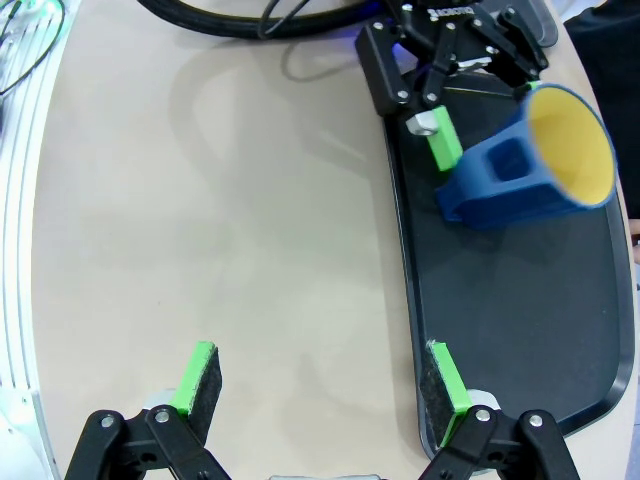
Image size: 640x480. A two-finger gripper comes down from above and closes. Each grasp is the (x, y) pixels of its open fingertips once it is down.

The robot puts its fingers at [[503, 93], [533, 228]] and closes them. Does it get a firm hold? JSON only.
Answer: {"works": true}

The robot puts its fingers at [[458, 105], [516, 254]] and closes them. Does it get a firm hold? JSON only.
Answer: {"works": false, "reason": "slips"}

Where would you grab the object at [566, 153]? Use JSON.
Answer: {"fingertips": [[505, 96], [562, 232]]}

